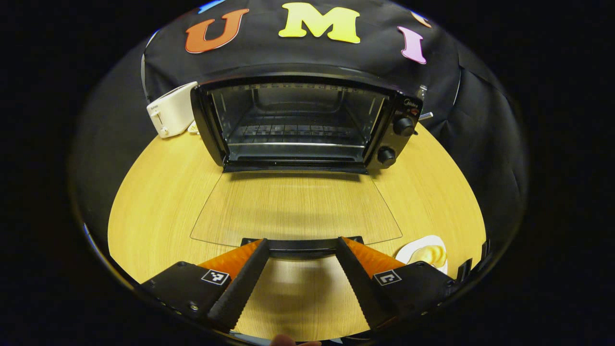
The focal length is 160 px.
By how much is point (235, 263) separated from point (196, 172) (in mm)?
260

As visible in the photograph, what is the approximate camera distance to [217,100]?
6.33 inches

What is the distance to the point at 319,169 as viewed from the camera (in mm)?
252

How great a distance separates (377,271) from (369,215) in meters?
0.155

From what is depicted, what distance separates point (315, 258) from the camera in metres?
0.176

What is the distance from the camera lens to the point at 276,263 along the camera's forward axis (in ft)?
0.558

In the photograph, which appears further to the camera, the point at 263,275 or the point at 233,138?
the point at 233,138

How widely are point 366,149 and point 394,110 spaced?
3.62 inches

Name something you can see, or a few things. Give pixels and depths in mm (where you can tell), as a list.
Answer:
- door handle (301, 246): 157 mm
- table (153, 207)

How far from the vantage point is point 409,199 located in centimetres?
24.5

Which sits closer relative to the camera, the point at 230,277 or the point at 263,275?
the point at 230,277

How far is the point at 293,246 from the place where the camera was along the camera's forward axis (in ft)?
0.513

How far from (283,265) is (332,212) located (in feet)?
0.377

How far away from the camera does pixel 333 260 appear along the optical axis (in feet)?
0.575

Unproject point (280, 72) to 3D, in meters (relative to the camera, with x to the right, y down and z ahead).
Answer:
(-0.029, -0.130, 0.130)

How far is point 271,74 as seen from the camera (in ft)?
0.426

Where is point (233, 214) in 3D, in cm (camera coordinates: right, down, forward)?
(-11.4, 6.5, 21.3)
